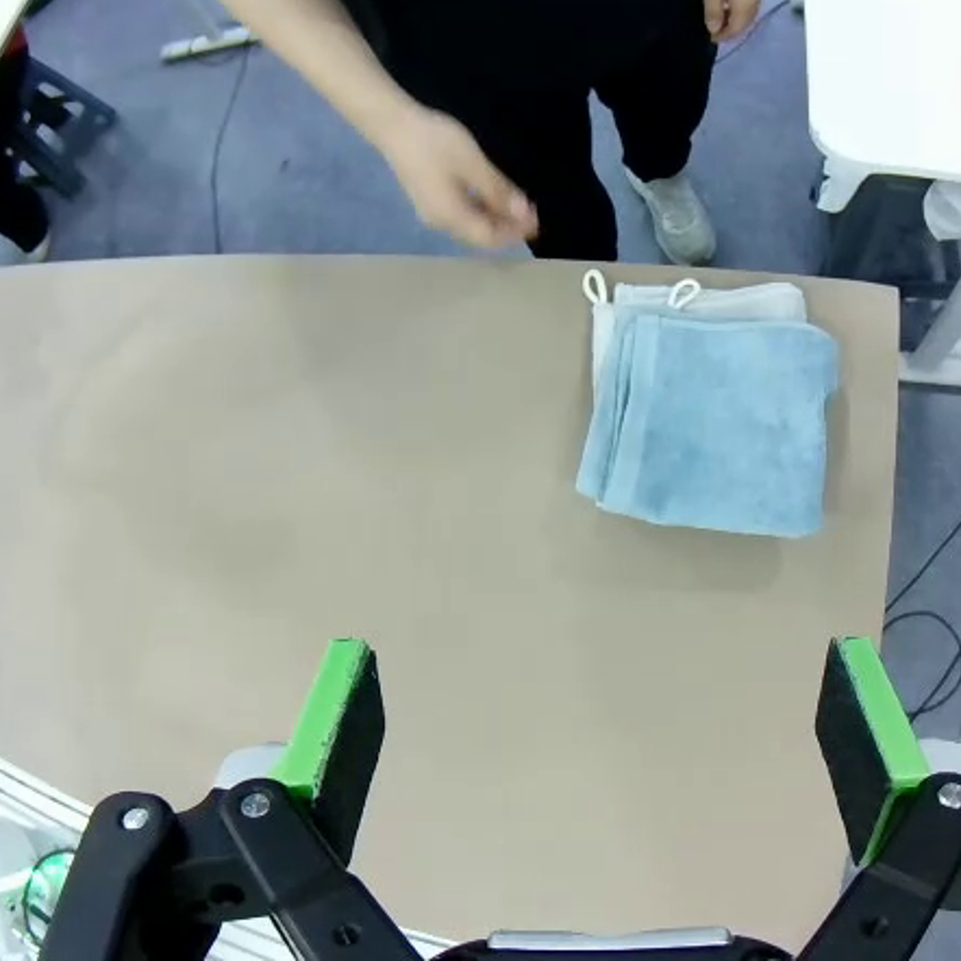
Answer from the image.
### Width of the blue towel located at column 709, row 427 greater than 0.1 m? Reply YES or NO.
YES

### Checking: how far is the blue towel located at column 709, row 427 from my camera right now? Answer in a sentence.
From where the picture was taken, the blue towel located at column 709, row 427 is about 0.567 m away.

